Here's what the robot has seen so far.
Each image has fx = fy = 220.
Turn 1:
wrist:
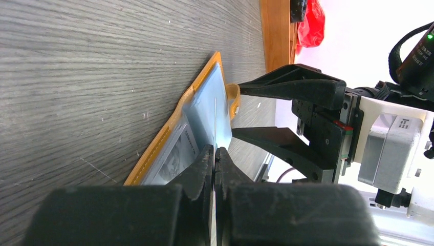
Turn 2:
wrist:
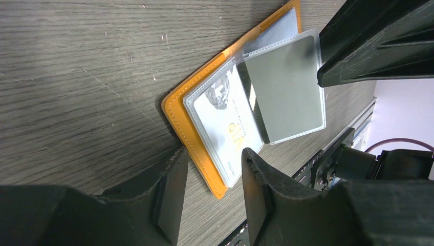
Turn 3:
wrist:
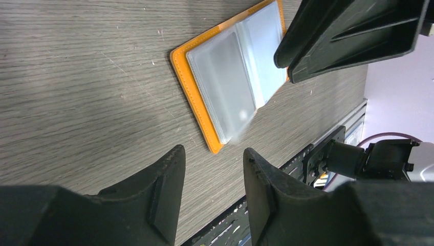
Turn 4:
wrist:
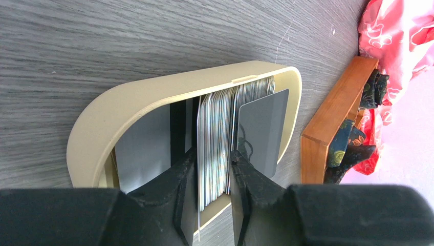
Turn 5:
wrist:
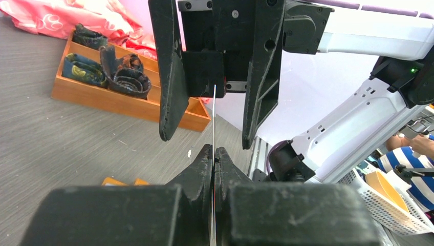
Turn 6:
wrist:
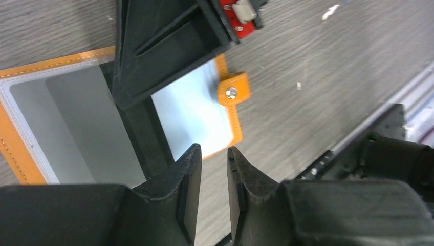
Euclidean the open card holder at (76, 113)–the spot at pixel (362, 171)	331 millimeters
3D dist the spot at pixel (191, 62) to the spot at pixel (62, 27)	88 millimeters
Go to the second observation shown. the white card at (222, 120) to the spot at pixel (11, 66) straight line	112 millimeters
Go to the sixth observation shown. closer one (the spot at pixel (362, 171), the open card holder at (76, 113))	the open card holder at (76, 113)
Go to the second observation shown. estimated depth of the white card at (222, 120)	157 millimeters
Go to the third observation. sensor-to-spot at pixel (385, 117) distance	634 millimeters
